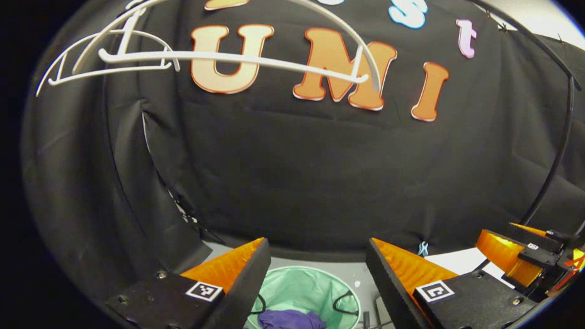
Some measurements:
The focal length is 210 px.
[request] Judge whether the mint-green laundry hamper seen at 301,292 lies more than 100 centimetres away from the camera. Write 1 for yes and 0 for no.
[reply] 0
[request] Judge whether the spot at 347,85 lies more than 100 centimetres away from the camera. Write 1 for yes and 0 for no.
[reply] 0
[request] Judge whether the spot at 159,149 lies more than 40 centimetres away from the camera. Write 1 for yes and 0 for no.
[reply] 1
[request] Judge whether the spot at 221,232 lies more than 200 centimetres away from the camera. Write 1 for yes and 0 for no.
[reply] 0
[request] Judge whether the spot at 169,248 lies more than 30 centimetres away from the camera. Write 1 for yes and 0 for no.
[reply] 1
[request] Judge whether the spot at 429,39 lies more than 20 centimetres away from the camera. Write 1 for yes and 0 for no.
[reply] 1
